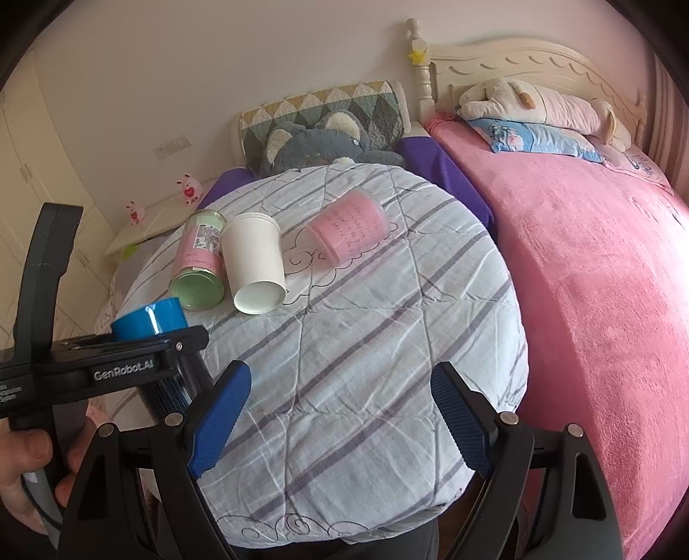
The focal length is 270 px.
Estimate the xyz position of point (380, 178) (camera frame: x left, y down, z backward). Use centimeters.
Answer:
(-6.3, -18.2, -38.6)

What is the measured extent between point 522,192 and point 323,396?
70.3cm

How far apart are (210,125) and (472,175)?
1230 millimetres

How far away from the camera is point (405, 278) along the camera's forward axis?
25.4cm

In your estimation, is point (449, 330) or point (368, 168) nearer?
point (449, 330)

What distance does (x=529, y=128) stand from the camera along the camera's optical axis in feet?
2.256

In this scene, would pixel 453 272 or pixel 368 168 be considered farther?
pixel 368 168

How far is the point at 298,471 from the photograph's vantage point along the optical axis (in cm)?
16.0

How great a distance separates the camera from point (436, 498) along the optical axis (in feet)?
0.449

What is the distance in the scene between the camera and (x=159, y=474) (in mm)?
46

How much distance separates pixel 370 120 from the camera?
0.869m

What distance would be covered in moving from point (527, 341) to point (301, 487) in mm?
498

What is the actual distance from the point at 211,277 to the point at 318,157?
754 mm

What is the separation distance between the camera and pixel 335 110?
86.4cm

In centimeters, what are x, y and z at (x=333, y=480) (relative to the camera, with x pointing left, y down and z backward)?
(0.5, 12.8, -15.2)

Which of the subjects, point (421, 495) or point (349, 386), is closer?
point (421, 495)

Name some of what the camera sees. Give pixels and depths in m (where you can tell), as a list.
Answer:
- blue cup (149,321): 0.153 m
- white nightstand (159,224): 1.128 m
- pink bed (581,302)
- patterned pillow (323,108): 0.869 m
- grey plush toy (315,142): 0.836 m

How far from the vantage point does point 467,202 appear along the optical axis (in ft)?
1.819
